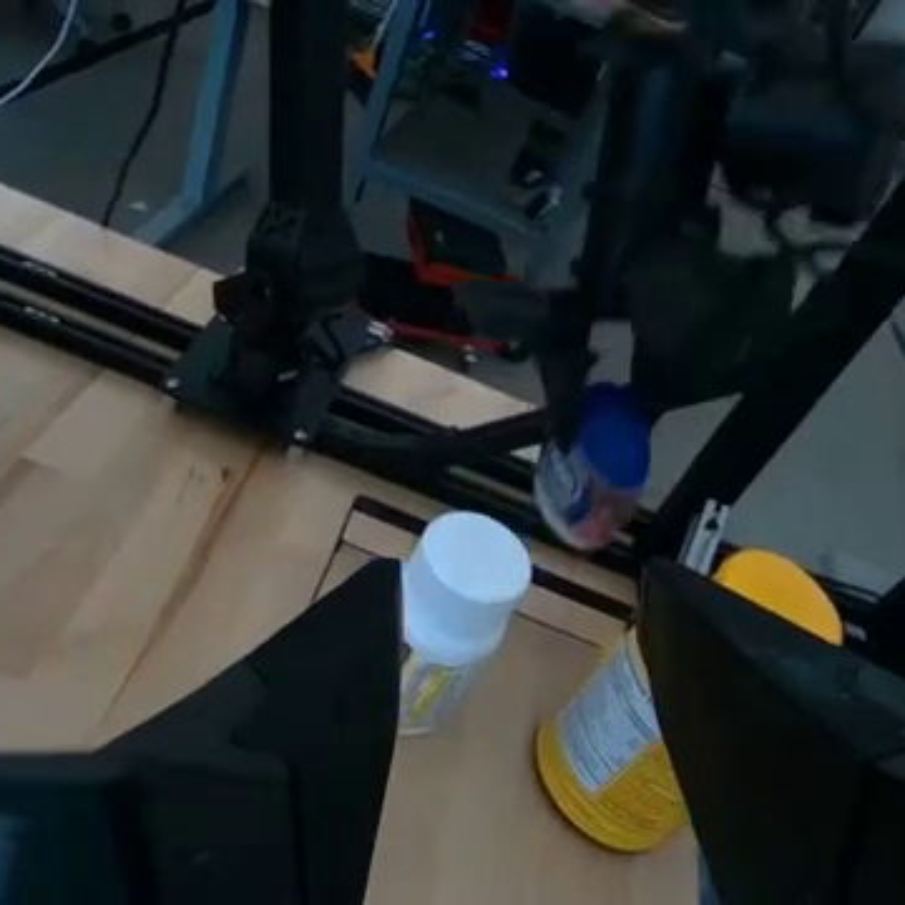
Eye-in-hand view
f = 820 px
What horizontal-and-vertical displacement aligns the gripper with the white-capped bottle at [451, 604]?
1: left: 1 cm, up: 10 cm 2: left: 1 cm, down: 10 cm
2
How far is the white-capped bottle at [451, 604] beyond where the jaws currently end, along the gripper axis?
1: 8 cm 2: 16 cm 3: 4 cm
2
